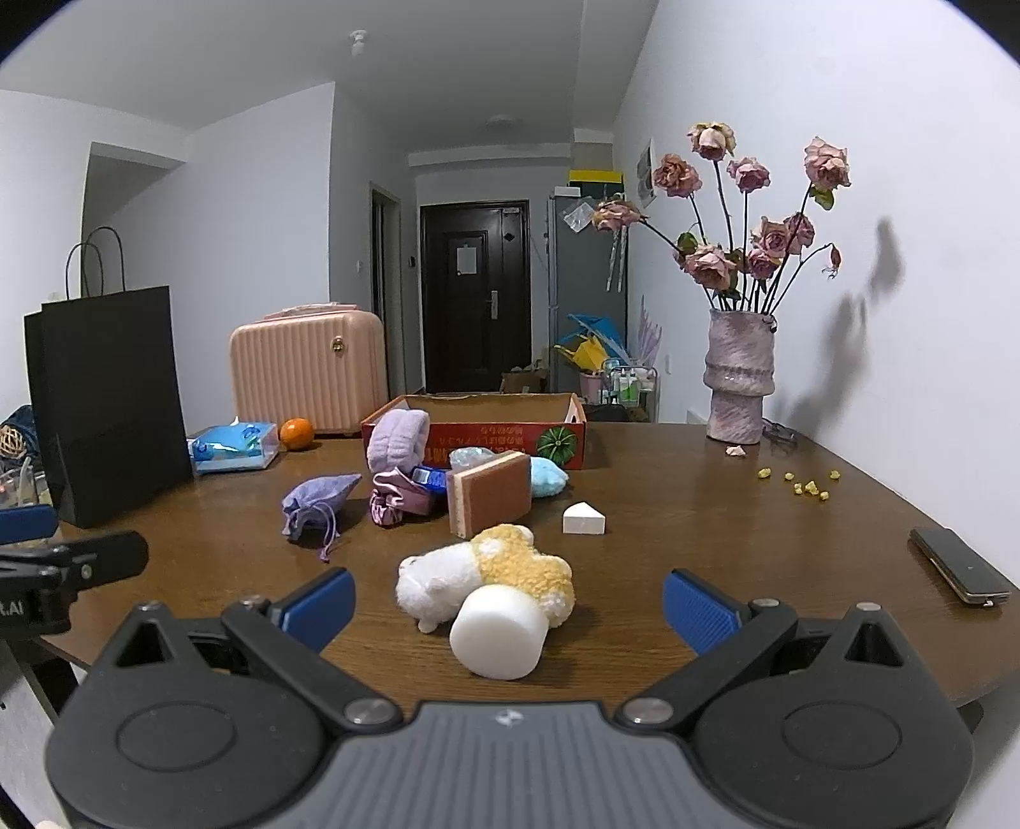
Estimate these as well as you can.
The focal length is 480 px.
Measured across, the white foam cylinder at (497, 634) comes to 6 cm.
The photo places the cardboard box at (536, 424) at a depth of 66 cm.
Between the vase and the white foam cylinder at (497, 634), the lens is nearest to the white foam cylinder.
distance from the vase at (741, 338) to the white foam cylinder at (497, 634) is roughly 68 cm
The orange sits 79 cm from the camera.
